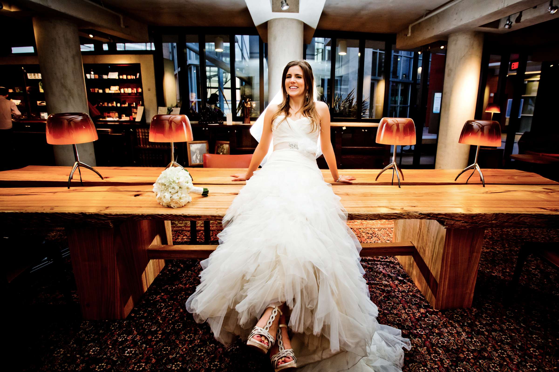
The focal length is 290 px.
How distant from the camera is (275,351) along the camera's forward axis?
50.0 inches

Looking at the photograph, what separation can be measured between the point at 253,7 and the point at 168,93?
3.79 meters

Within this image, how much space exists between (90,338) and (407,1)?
6432mm

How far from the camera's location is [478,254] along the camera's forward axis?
1.88 m

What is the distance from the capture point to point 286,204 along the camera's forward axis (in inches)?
60.3

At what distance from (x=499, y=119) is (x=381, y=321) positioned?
10.9 m

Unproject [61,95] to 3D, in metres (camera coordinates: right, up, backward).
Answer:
(-3.93, 1.63, -5.18)

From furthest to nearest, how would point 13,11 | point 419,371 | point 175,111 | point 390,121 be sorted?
point 175,111 > point 13,11 > point 390,121 > point 419,371

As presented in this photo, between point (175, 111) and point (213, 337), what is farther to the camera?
point (175, 111)

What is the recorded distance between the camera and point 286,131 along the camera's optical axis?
223cm

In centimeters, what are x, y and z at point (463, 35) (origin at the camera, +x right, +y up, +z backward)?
(352, 288, -549)

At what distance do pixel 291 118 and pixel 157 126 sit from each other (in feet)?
3.62

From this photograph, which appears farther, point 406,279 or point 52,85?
point 52,85

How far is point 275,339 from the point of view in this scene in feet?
4.28

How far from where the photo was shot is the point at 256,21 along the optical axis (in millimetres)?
5613

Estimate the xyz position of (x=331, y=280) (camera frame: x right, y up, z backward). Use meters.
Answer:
(0.23, -0.43, -1.30)

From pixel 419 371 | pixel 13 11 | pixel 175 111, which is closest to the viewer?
pixel 419 371

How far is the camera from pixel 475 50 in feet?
18.0

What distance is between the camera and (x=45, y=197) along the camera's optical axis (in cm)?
191

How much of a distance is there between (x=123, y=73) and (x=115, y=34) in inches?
72.2

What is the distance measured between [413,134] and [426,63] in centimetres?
594

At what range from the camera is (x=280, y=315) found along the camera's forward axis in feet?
4.39
